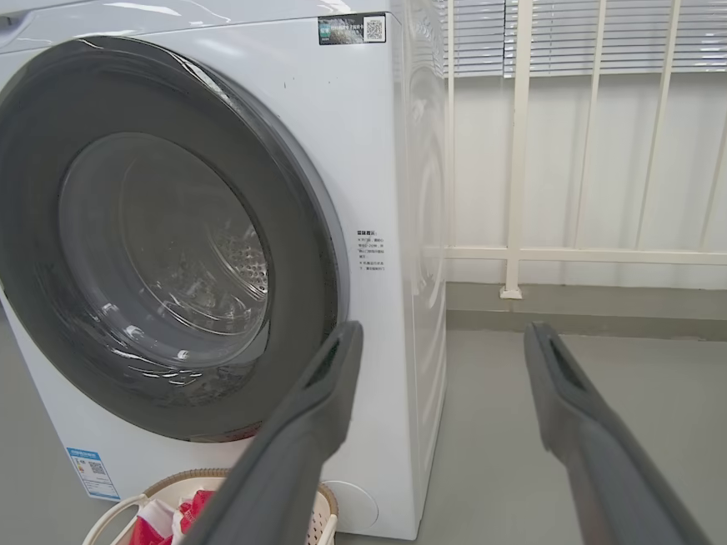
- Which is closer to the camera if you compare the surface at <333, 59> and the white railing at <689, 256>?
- the surface at <333, 59>
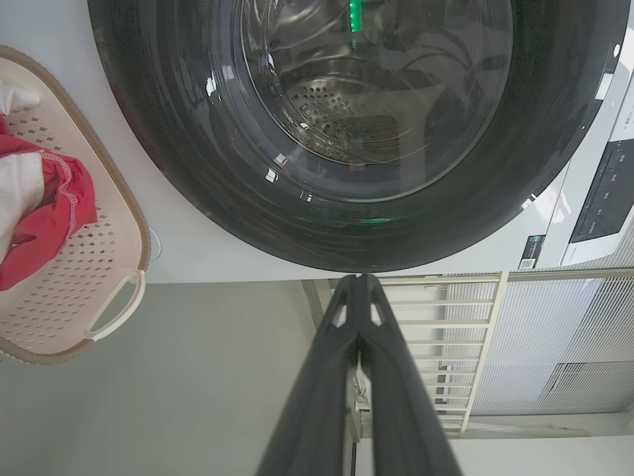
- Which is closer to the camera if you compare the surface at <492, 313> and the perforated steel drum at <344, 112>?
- the perforated steel drum at <344, 112>
